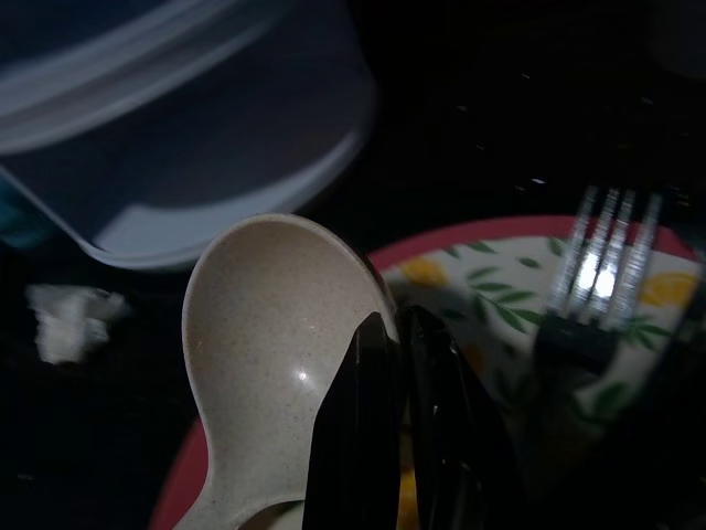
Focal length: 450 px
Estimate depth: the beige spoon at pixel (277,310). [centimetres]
14.2 centimetres from the camera.
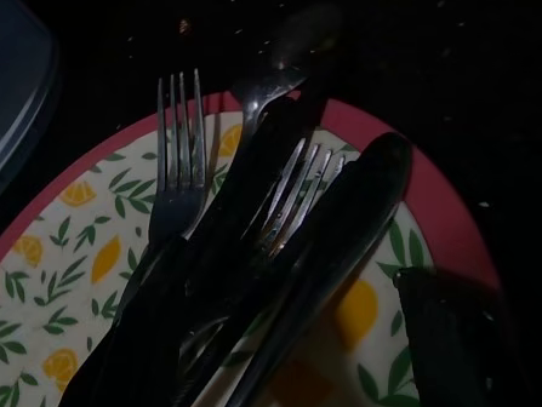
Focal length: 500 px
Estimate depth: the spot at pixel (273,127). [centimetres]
14.7 centimetres from the camera.
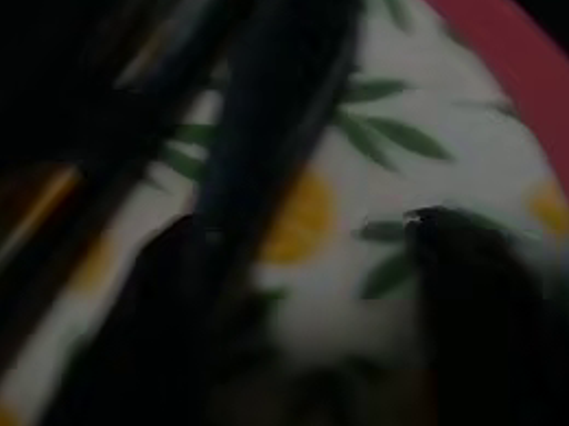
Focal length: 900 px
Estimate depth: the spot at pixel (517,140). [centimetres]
13.1 centimetres from the camera.
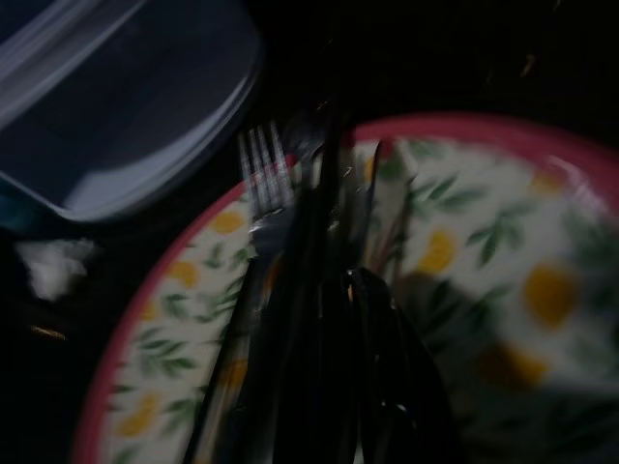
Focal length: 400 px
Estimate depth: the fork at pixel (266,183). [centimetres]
17.1 centimetres from the camera.
